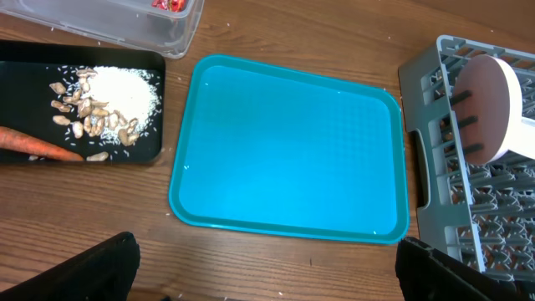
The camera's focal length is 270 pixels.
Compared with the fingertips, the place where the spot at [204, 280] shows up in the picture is lower.
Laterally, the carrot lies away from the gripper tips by 34.6 centimeters to the left.
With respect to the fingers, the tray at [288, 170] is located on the right.
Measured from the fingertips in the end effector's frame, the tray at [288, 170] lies 3.5 centimeters to the right, 16.6 centimeters down and 33.9 centimeters forward.
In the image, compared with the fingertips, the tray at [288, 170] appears higher.
